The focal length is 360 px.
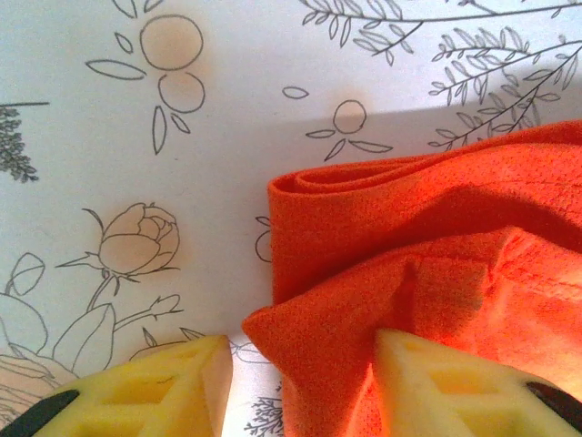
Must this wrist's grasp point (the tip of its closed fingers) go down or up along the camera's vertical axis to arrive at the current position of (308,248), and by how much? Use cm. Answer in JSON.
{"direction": "up", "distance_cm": 2.8}

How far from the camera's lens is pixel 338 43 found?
82 millimetres

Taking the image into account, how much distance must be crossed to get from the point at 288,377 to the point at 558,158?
81 millimetres

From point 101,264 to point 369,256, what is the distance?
63 millimetres

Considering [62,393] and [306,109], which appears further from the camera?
[306,109]

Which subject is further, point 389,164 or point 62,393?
point 389,164

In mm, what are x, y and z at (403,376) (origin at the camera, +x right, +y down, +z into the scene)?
(21, 30, 68)

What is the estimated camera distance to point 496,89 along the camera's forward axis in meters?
0.09

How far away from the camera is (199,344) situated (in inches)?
3.28

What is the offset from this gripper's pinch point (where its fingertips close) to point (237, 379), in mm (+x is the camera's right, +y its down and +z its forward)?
(-17, 9, 2)

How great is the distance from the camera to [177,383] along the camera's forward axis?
6.7cm

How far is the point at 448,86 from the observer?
0.295 feet

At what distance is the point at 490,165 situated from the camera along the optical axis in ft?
0.27

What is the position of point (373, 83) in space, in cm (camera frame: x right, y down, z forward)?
(1.9, -3.3, 8.6)

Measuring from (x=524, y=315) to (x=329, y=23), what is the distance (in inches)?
3.50

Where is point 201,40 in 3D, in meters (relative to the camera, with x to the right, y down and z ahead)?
(-0.020, -0.038, 0.076)

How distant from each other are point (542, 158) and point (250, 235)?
0.233 ft

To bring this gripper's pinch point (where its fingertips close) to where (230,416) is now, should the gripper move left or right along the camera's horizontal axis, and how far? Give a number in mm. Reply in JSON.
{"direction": "left", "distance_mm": 20}

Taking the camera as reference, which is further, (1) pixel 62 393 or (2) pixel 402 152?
(2) pixel 402 152

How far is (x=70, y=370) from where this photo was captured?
0.281 ft

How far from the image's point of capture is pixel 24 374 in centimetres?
8.3

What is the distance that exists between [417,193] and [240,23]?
0.178ft

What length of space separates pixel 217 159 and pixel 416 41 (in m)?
0.06

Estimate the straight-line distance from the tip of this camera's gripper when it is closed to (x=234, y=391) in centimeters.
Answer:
2.3

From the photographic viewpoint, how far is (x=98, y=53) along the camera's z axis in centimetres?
7.2
